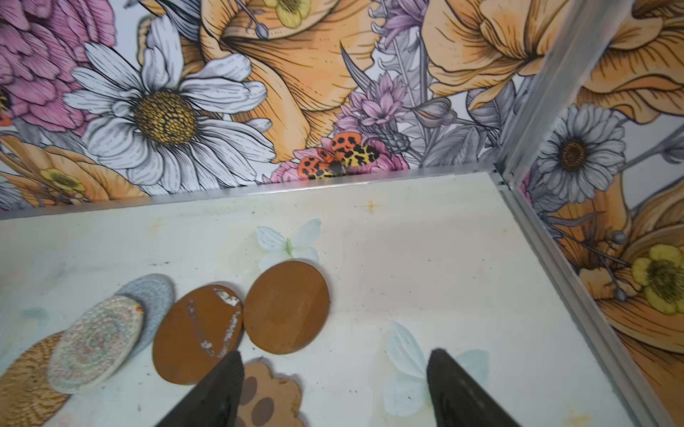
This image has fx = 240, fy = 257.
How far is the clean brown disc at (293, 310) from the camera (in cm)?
32.0
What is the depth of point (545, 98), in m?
0.344
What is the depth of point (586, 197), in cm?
31.9
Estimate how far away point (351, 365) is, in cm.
26.2
